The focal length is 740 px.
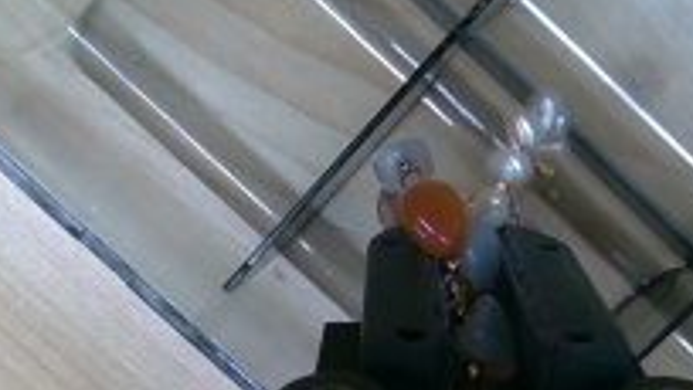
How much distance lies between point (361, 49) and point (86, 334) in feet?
0.28

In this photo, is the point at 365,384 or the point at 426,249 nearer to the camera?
the point at 365,384

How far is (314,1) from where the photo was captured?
146 mm

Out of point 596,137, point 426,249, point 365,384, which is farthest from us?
point 596,137

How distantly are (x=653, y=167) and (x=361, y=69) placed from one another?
59mm

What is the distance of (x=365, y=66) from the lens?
14.6 cm

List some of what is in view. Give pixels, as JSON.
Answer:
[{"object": "box", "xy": [25, 174]}]

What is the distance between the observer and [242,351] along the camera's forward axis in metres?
0.15

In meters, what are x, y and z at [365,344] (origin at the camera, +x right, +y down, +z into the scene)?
(0.002, 0.016, 0.078)

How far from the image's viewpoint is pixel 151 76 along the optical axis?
15.2 cm

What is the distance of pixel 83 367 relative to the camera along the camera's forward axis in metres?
0.16

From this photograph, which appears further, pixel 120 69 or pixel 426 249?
pixel 120 69

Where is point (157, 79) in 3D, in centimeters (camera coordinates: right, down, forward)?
(-3.7, -2.3, 15.2)

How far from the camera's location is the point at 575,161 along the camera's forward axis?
0.14 m

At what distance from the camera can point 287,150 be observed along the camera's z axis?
15.0 centimetres

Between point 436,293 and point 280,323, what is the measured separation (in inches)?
2.76

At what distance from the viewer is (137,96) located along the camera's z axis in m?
0.15

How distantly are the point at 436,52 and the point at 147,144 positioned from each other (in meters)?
0.06
